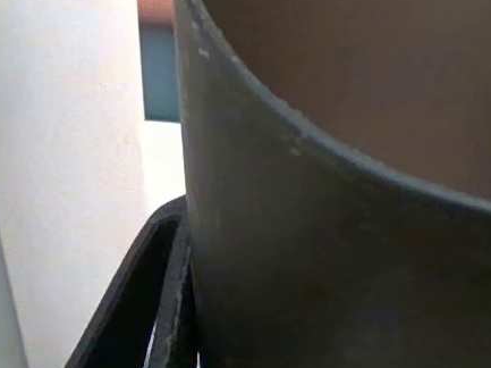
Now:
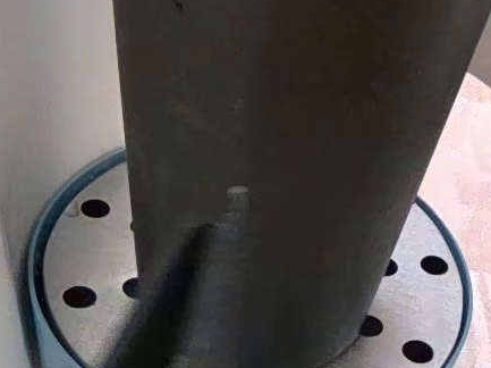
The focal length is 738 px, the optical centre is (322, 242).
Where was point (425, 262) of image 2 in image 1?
out of view
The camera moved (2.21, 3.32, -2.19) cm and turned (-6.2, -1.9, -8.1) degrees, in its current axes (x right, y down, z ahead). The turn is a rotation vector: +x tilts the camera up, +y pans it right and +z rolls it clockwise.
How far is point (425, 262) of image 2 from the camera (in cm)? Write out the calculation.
In image 1: out of view, so can't triangulate
Depth by eye ≈ 23.5 cm
